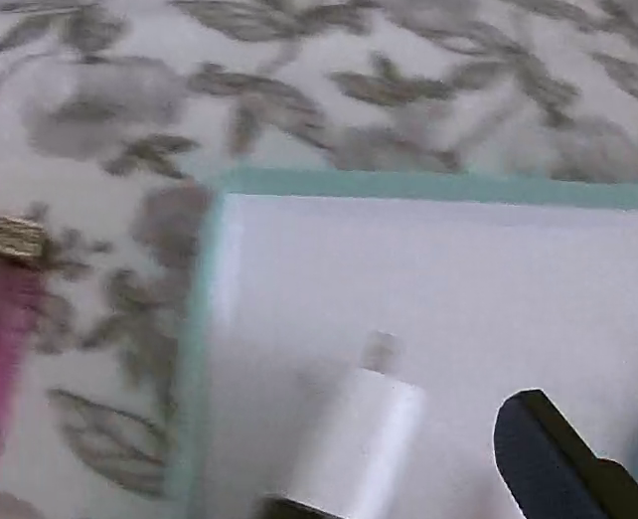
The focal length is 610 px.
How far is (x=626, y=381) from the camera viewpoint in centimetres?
21.8

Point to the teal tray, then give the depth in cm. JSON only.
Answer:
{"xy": [192, 358], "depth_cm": 18.4}

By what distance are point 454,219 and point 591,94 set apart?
112 millimetres

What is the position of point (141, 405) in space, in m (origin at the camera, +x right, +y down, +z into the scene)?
(-0.062, 0.053, 0.209)

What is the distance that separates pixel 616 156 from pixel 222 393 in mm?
204

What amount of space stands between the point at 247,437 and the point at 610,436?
136 millimetres

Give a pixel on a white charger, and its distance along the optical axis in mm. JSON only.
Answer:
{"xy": [361, 452], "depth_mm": 164}

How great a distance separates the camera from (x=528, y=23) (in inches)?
11.38

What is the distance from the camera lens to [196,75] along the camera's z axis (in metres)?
0.26

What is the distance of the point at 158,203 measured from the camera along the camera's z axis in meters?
0.24

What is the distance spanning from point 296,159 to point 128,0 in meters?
0.13

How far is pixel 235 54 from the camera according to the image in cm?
27.0

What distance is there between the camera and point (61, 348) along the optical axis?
0.21 m

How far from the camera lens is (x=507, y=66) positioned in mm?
277

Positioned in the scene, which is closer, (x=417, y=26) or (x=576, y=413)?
(x=576, y=413)

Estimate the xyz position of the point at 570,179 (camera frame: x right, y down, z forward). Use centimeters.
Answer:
(11.3, -3.3, 25.5)

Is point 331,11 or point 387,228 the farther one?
point 331,11

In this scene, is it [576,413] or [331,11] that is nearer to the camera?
[576,413]

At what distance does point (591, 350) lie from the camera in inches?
8.73
